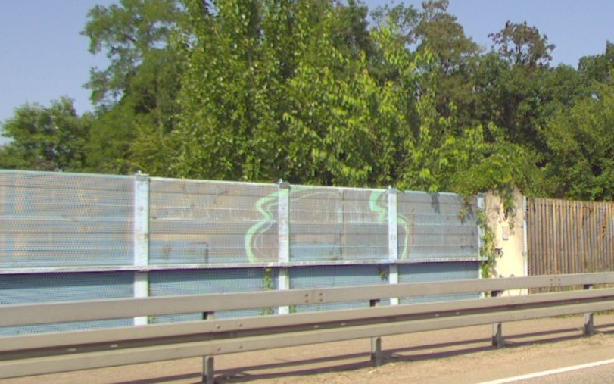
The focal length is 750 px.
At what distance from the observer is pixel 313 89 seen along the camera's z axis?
12.7 m

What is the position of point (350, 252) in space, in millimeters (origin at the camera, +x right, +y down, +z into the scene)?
(671, 882, 11299)

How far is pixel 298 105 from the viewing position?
1384cm

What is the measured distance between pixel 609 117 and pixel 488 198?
6833 millimetres

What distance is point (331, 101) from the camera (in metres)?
13.4

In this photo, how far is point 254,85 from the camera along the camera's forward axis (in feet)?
45.3

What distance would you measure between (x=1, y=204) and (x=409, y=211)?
591 centimetres

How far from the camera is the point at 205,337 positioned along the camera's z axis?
6.78 meters

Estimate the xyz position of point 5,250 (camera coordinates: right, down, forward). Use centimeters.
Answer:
(-328, 63, 881)

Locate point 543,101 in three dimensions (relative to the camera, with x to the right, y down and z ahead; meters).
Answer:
(14.04, -5.23, 43.54)

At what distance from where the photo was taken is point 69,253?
9167 mm

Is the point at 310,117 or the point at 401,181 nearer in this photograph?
the point at 401,181

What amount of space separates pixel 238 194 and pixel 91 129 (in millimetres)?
28035

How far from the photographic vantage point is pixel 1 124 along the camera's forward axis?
4133cm

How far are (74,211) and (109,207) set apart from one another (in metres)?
0.39

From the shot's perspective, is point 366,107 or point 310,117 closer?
point 366,107

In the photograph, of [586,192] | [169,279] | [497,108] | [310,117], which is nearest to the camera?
[169,279]

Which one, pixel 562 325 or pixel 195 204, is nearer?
pixel 195 204

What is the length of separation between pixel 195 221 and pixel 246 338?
3.29 metres

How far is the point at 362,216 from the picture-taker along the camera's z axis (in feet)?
37.6

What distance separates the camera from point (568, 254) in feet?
46.2

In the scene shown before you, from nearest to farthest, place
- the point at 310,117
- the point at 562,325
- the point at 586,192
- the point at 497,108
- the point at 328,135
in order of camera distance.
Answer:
the point at 562,325
the point at 328,135
the point at 310,117
the point at 586,192
the point at 497,108

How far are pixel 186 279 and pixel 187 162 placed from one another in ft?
13.9
